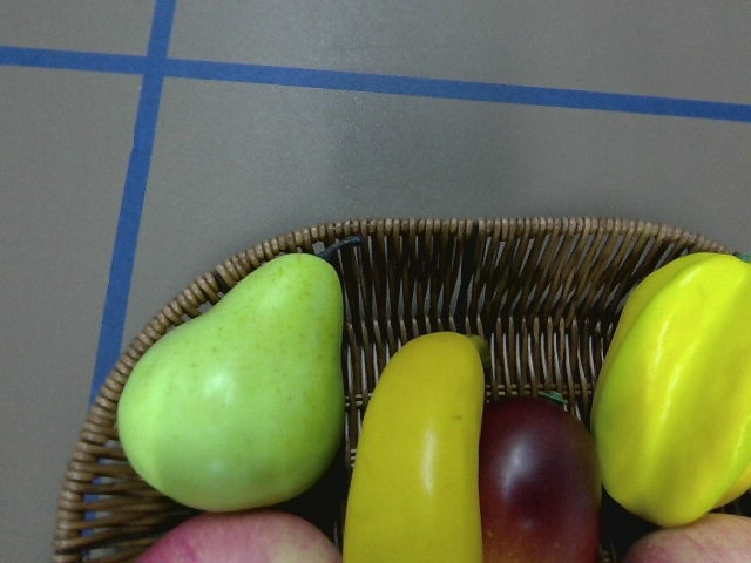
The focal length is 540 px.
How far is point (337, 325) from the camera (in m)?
0.20
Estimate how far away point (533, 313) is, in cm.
24.6
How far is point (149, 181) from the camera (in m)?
0.26
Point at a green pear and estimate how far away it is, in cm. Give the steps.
Location: (230, 409)
Edges: (230, 291), (230, 509)
Span in the image = 509 - 291 = 218 px
True span ≈ 7.1 cm
Distance from the camera = focal length · true span / span in the image = 540 · 7.1 / 218 = 17.6 cm
